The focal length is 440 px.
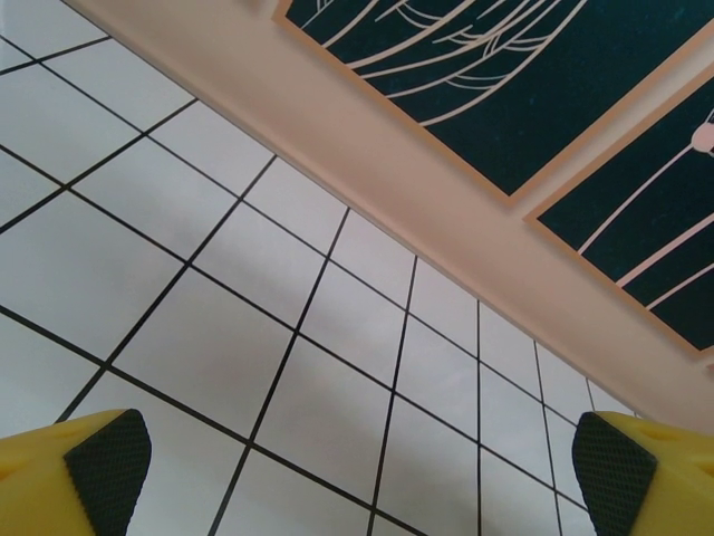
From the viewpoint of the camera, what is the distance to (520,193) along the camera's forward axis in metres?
0.498

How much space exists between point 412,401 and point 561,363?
0.296 metres

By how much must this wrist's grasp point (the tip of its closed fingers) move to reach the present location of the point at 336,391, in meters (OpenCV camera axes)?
(-0.016, 0.060, 0.251)

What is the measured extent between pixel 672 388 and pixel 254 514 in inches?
24.89

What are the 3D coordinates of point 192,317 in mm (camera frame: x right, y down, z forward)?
(-115, 33, 311)

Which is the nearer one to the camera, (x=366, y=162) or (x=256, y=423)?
(x=256, y=423)

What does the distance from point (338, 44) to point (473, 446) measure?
0.408m

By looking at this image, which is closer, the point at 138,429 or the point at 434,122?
the point at 138,429

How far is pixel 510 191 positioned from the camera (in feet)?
1.636

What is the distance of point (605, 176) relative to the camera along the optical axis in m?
0.469

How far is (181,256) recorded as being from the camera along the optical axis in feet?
1.105

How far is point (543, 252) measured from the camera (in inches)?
21.15

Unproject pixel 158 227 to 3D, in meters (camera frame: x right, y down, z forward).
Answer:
(-0.152, -0.034, 0.340)

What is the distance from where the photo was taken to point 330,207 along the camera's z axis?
1.600 ft

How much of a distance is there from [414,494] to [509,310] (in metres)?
0.319

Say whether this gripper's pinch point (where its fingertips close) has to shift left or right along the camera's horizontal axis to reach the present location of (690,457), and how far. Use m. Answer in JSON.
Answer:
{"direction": "right", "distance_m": 0.052}

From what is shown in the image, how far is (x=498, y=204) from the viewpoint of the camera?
512 mm

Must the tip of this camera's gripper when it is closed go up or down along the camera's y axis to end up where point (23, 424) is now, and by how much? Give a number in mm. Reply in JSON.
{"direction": "down", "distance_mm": 44}

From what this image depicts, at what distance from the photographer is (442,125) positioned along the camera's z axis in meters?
0.469

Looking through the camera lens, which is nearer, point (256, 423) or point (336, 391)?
point (256, 423)

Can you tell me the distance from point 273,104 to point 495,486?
1.457ft

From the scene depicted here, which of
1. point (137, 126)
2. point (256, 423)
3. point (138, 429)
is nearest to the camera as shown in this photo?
point (138, 429)

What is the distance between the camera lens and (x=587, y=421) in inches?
3.50

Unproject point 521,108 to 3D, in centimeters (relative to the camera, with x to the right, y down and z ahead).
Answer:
(16.9, -16.3, 44.4)

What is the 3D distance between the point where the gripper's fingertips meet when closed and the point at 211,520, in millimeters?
200

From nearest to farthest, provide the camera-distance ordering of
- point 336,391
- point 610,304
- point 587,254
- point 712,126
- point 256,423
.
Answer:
point 256,423 < point 336,391 < point 712,126 < point 587,254 < point 610,304

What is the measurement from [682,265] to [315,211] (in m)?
0.432
